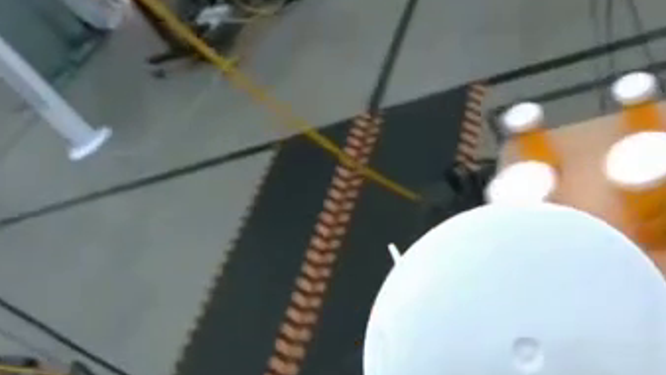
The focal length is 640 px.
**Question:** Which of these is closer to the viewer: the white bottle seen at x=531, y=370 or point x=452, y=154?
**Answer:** white bottle seen at x=531, y=370

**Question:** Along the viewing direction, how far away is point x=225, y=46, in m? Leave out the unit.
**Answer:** 4.567

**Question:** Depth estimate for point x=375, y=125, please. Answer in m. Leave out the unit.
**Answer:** 2.789

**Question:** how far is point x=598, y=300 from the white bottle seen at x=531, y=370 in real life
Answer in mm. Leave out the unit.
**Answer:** 12

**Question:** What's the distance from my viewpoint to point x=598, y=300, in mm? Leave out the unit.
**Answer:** 73

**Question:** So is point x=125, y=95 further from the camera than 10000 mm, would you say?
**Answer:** No

